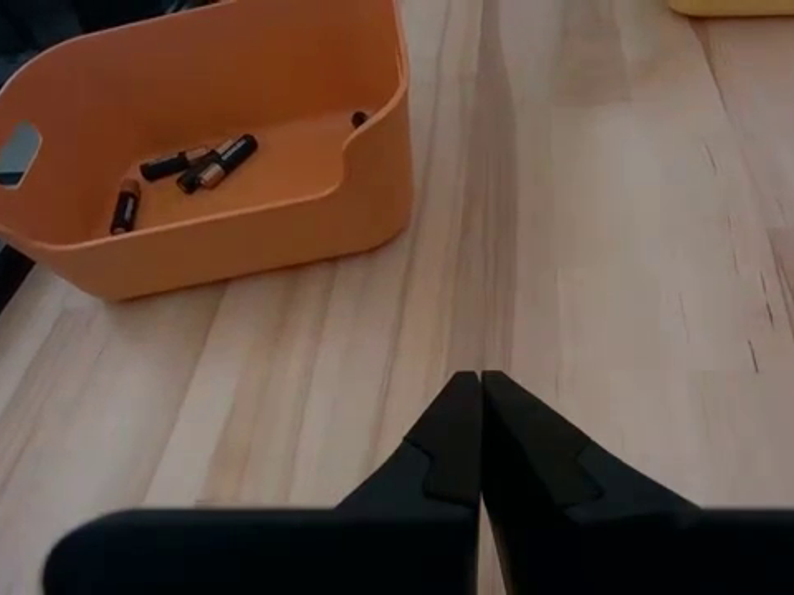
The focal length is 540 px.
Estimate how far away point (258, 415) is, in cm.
22.3
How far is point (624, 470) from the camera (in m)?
0.066
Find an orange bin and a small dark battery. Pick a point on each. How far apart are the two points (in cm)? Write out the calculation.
Orange bin: pixel (154, 88), depth ~ 31.8 cm
Small dark battery: pixel (243, 147), depth ~ 32.4 cm
Offset across the image ~ 6.2 cm
Depth offset = 32.4 - 31.8 = 0.6 cm
Distance = sqrt(offset across the image**2 + depth offset**2) = sqrt(6.2**2 + 0.6**2) = 6.2 cm
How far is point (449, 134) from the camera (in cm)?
31.5
